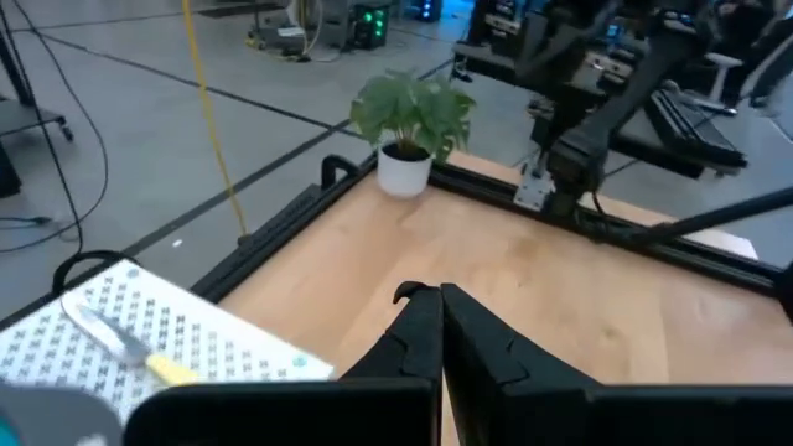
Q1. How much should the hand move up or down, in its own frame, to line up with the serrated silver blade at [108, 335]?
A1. 11.6 centimeters down

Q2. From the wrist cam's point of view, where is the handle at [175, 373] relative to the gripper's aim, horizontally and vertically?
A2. 16.3 centimeters left, then 13.0 centimeters down

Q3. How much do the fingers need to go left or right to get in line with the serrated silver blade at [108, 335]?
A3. 22.1 centimeters left

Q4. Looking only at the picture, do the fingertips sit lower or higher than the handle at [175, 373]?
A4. Higher

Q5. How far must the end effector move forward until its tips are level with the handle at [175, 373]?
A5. About 12.3 centimeters

